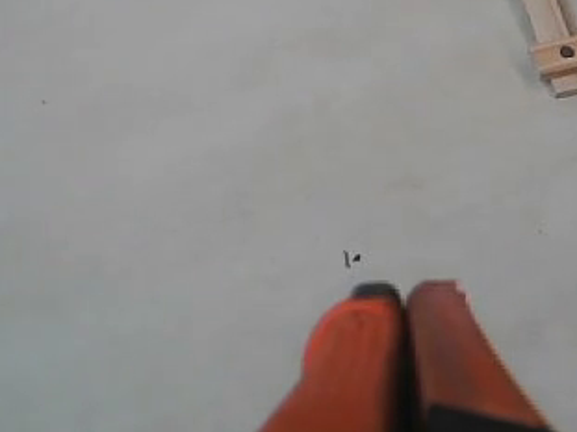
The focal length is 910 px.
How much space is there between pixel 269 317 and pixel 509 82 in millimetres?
168

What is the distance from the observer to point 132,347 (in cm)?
41.1

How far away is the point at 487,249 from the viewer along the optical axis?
41.4cm

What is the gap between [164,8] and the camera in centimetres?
49.3

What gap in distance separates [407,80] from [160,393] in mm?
189

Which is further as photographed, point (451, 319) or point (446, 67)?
point (446, 67)

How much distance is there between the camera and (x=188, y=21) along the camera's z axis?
0.49 meters

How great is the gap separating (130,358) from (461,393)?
33.4 cm

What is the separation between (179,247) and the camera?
0.43m

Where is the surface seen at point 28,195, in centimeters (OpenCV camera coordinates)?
(-12.1, -1.1, 45.0)

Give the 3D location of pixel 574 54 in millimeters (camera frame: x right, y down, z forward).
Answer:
(145, -81, 446)

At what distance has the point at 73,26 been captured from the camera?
1.617 feet

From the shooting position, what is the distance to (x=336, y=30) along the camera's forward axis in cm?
47.7

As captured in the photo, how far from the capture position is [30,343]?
1.369 ft

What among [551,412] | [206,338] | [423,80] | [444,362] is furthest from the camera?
[423,80]

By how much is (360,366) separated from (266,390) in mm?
308

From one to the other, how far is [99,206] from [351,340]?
35.7 centimetres

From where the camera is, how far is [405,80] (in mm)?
458

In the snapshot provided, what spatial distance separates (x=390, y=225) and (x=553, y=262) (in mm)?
76

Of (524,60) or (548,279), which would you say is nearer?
(548,279)

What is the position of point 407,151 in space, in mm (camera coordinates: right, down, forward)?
(57, -31, 441)

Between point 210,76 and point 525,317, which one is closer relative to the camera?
point 525,317

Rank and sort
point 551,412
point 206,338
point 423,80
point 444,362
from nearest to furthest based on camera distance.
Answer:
1. point 444,362
2. point 551,412
3. point 206,338
4. point 423,80
